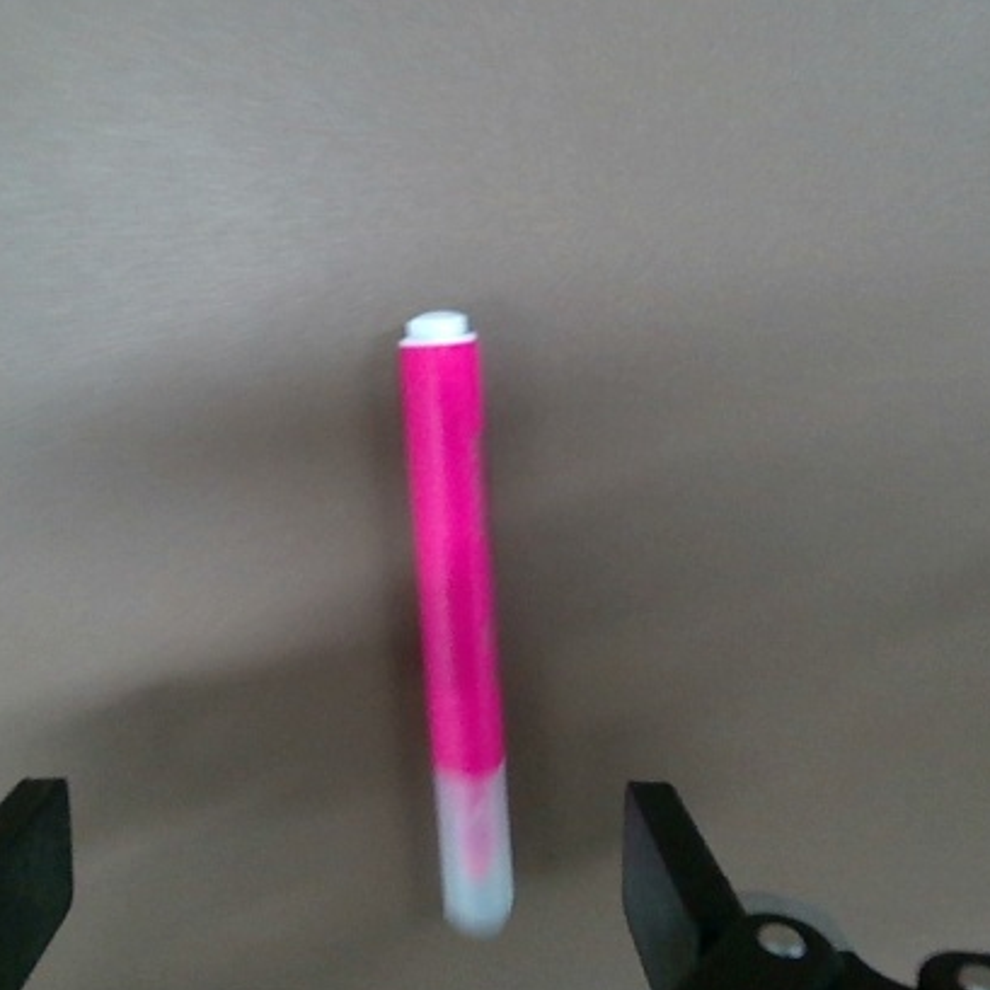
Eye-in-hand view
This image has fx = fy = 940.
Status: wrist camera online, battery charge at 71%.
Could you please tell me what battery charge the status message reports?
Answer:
The status message reports a battery charge of 71%.
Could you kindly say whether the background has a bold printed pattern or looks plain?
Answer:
The background looks plain, with only soft shadows and a gentle sheen across it.
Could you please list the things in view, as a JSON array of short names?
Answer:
["pink marker", "black gripper fingers", "grey-brown surface"]
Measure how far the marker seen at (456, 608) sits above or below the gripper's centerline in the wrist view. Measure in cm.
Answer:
2.9 up
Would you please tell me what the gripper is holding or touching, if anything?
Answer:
The gripper's fingers are open and it isn't holding anything.
